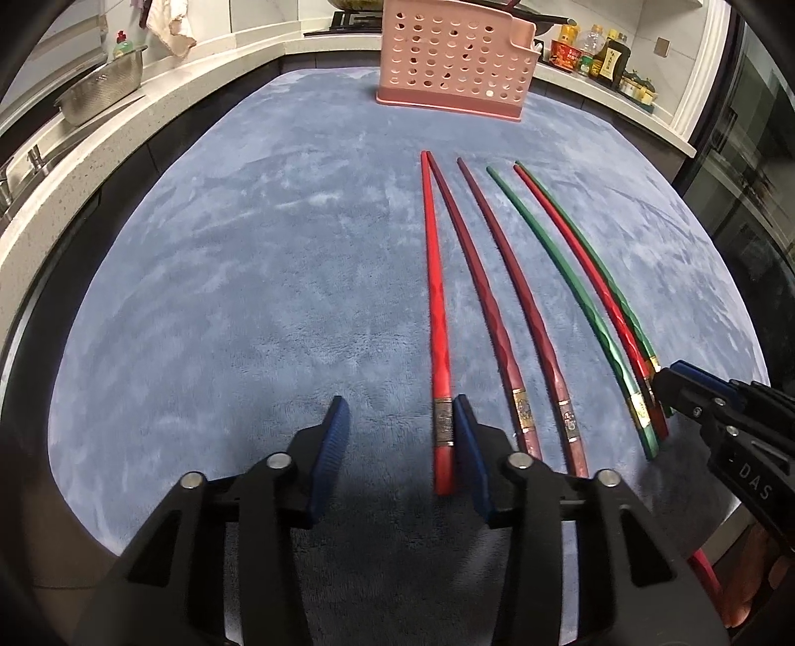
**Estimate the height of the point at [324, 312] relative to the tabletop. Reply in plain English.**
It's 0.0 centimeters up.

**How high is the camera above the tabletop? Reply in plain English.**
It's 12.3 centimeters up.

